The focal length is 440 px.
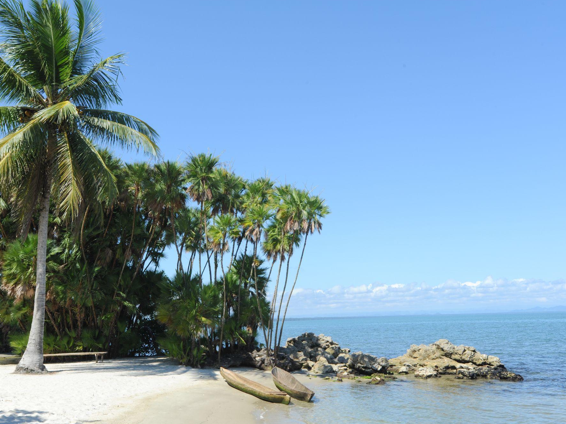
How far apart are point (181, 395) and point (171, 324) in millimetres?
5952

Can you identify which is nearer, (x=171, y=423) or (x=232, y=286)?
(x=171, y=423)

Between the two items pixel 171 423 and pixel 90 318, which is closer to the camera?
pixel 171 423

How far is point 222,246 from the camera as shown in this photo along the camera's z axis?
65.3ft

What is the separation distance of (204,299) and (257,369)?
4295 millimetres

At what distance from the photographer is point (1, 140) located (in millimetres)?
13484

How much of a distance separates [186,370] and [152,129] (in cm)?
970

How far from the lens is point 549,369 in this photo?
26899 mm

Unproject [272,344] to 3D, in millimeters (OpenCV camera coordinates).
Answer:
(-725, 9332, 30649)

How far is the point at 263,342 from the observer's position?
26.1 m

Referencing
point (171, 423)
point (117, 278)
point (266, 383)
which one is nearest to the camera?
point (171, 423)

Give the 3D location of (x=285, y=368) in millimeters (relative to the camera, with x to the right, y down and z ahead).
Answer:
(120, 7526, 20936)

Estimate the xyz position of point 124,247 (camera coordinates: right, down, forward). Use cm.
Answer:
(-750, 168, 2054)

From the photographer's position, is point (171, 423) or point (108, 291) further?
point (108, 291)

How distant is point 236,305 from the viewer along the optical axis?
21.3 m

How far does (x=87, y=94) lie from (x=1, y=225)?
7520mm

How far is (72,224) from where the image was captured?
15.2 metres

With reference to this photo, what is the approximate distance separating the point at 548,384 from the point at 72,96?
2496 centimetres

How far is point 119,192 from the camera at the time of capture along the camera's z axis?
19525 millimetres

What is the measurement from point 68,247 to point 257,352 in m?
10.0

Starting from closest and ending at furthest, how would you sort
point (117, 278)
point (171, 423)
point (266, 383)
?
point (171, 423) < point (266, 383) < point (117, 278)

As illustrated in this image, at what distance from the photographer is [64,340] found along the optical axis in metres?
19.0

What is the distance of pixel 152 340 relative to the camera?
22.4 metres
